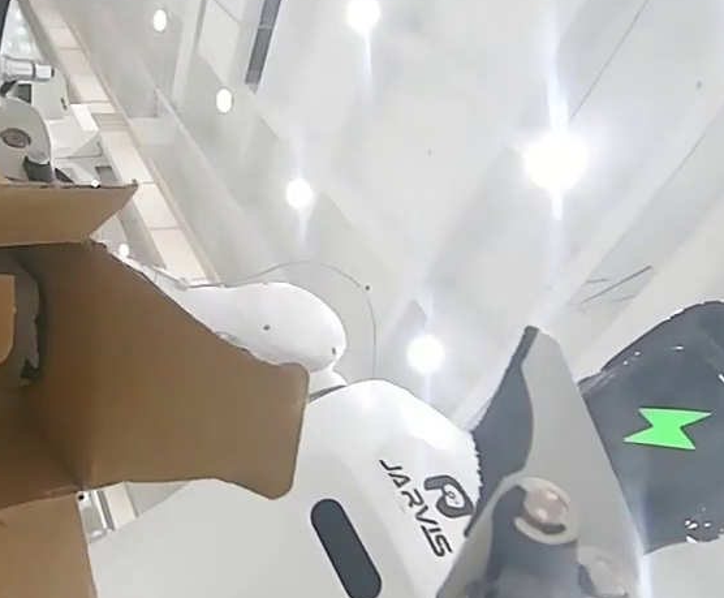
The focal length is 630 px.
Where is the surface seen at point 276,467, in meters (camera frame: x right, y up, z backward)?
(-0.019, -0.039, -0.143)

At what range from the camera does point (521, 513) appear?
87 millimetres

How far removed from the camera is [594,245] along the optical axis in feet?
14.965

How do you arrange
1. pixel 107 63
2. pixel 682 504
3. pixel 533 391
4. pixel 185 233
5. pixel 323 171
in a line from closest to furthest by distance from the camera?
pixel 533 391, pixel 682 504, pixel 323 171, pixel 185 233, pixel 107 63

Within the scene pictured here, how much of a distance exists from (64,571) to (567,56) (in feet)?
15.620

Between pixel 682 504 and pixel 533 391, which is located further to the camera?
pixel 682 504

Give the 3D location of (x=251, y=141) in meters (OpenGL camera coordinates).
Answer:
(-1.071, 1.571, -6.164)

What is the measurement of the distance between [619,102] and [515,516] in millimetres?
4634

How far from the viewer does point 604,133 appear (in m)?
4.385

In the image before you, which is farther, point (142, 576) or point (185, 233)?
point (185, 233)

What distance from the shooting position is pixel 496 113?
4.606 meters

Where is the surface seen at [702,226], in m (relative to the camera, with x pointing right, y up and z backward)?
(1.950, 0.425, -4.154)

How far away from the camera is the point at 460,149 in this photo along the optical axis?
483.7cm

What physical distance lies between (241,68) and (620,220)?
142.86 inches

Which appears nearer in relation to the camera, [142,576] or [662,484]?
[142,576]

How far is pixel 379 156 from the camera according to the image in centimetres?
529.4

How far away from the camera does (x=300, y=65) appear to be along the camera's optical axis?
18.448 ft

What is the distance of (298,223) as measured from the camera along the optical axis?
5.901 metres

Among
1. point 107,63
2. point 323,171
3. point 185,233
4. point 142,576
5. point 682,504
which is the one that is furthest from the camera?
point 107,63

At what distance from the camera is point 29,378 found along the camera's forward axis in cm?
17.6

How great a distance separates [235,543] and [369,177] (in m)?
5.127

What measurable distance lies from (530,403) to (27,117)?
0.214 metres

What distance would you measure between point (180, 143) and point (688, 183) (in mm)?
4680
